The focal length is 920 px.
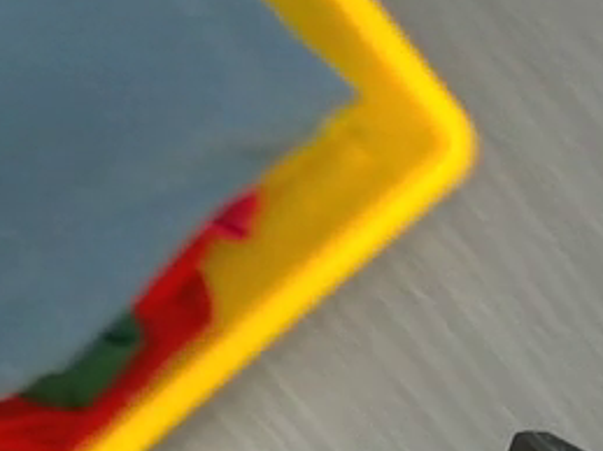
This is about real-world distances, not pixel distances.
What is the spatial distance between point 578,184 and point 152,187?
0.222 m

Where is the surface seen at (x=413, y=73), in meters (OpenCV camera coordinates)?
(0.043, -0.058, 0.367)

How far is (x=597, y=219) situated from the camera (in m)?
0.447

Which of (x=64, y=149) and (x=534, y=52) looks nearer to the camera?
(x=64, y=149)

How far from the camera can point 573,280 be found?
1.438ft

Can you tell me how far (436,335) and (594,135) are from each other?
128 millimetres

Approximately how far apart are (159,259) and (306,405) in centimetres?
10.7

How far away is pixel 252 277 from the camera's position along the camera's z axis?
386mm

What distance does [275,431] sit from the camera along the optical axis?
0.390 meters

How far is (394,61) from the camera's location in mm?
366

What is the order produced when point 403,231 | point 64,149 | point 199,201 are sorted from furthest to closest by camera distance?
point 403,231 → point 199,201 → point 64,149

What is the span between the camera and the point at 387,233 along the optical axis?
13.98 inches

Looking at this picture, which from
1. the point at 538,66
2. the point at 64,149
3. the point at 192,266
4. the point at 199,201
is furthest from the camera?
the point at 538,66

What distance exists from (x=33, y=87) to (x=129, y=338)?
0.317 feet

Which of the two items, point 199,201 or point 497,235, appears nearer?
point 199,201

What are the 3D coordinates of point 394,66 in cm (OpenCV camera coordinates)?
(3.6, -6.1, 36.6)

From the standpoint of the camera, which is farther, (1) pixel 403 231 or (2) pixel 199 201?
(1) pixel 403 231

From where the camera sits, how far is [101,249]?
0.319 meters

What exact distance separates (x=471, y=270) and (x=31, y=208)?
0.683ft

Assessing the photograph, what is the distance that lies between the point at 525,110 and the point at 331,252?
0.151 metres

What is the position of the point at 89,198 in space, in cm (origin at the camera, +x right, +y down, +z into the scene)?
(-7.3, -0.9, 31.5)

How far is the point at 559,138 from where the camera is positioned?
17.67 inches

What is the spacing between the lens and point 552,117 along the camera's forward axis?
17.70 inches
